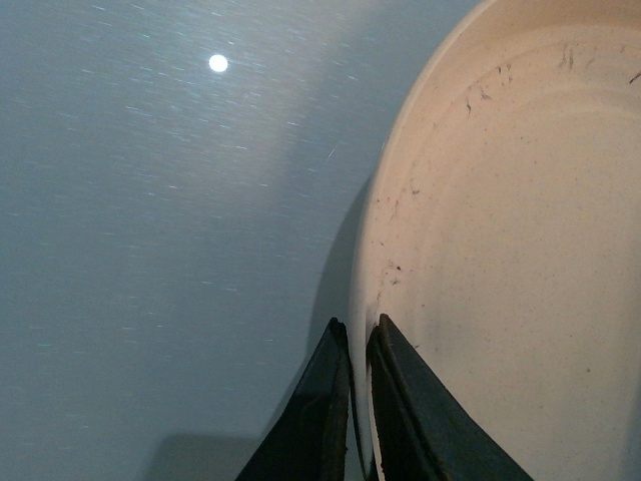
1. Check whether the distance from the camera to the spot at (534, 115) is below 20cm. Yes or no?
Yes
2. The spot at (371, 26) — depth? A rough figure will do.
12cm
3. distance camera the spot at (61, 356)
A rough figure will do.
10cm
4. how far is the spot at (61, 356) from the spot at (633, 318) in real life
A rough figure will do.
17cm
